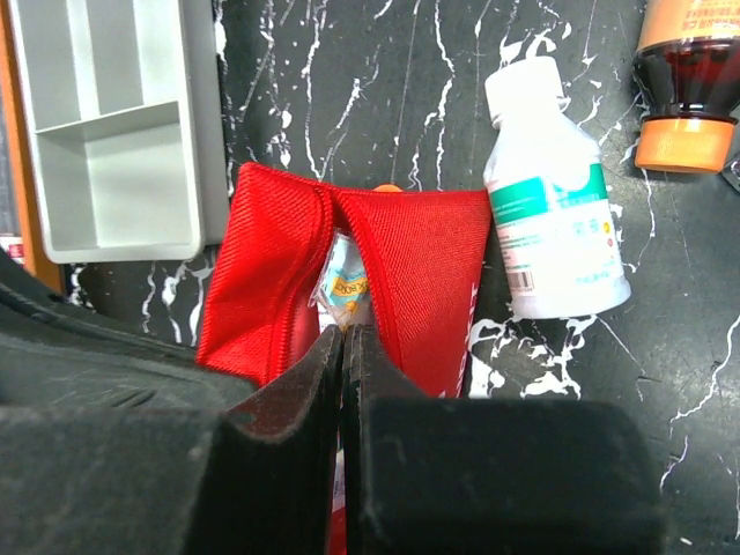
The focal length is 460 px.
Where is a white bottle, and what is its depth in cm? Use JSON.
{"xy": [544, 176], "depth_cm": 16.8}
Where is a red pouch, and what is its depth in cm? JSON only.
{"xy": [420, 239], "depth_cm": 15.9}
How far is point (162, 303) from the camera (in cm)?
32.1
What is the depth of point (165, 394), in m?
0.146
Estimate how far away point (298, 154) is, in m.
0.259
